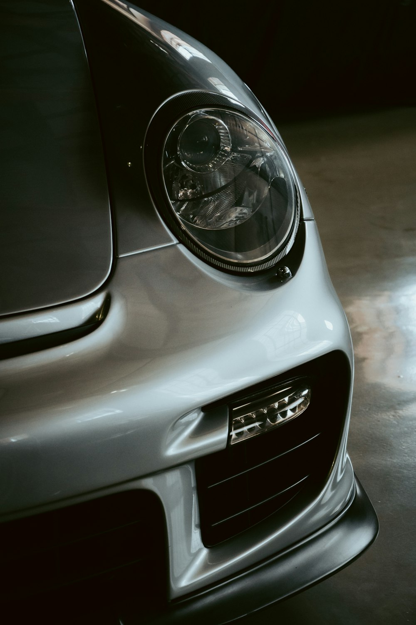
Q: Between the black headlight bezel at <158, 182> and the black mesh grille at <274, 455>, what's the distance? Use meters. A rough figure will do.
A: About 0.4 meters apart.
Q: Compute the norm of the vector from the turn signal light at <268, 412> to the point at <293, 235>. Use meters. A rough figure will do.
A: I'd say 0.3 meters.
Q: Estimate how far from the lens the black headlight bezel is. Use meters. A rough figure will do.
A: Close to 1.3 meters.
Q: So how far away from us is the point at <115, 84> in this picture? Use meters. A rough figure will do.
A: Its depth is about 1.4 meters.
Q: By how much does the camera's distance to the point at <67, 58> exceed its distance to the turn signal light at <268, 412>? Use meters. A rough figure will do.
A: 0.2 meters, approximately.
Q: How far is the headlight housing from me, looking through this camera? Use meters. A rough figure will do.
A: Somewhere near 1.4 meters.
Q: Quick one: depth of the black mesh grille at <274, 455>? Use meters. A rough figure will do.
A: The camera is 1.3 meters from the black mesh grille at <274, 455>.
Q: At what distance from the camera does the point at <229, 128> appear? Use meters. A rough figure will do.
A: Approximately 1.4 meters.
